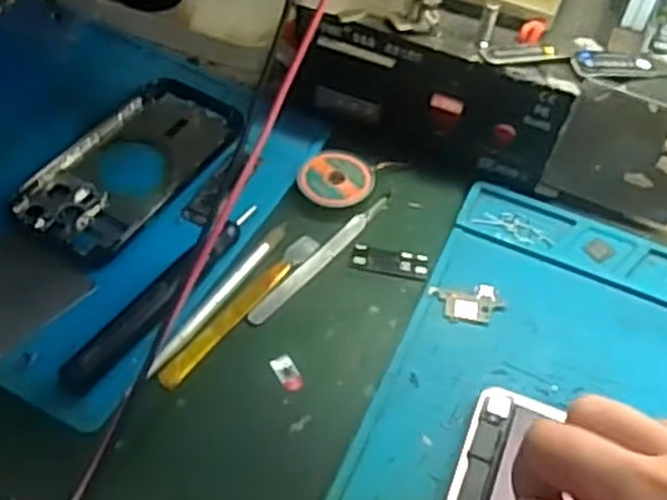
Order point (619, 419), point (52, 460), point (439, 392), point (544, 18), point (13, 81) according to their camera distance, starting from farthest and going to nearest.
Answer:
1. point (13, 81)
2. point (544, 18)
3. point (439, 392)
4. point (52, 460)
5. point (619, 419)

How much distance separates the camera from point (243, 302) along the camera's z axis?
414 millimetres

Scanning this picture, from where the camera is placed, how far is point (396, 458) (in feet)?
1.20

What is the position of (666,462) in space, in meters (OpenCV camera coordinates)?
(0.110, 0.070, 0.257)

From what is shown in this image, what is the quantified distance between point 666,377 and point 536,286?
81mm

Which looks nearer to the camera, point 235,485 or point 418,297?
point 235,485

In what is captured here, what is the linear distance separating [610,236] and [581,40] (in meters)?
0.12

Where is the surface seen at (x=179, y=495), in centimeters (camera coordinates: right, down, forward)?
(-7.0, 11.2, 35.2)

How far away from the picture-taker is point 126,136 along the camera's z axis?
0.48 metres

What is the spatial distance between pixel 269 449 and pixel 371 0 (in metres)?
0.26

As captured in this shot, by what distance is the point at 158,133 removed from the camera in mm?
482

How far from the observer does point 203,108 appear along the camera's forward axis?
1.632 ft

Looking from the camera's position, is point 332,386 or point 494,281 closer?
point 332,386

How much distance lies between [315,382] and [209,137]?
17.9cm

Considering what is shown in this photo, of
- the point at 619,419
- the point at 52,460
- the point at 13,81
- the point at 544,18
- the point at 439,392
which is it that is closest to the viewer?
the point at 619,419

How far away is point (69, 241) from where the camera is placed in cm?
42.3

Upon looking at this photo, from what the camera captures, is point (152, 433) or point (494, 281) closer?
point (152, 433)

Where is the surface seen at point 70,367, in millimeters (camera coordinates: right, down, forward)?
(-125, 56, 365)

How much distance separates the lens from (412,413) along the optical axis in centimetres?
38.0

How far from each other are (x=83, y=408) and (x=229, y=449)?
71 millimetres

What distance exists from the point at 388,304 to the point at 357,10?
167mm

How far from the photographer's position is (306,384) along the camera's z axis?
0.39 m

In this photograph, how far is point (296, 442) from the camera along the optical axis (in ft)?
1.21
